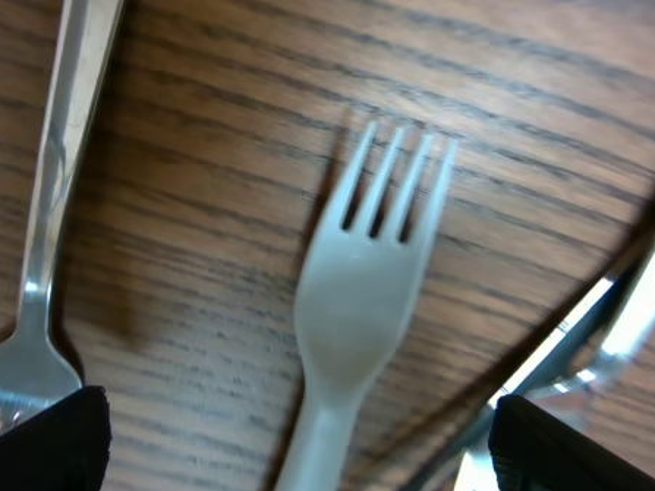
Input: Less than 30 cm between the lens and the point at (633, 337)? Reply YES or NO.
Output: YES
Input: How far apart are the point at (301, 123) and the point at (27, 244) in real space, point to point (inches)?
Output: 2.5 in
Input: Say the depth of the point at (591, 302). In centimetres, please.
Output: 11.5 cm
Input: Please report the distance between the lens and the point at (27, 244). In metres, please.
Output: 0.097 m
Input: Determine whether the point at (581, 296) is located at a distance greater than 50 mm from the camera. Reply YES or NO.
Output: YES
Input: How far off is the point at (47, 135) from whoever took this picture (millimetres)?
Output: 91 mm
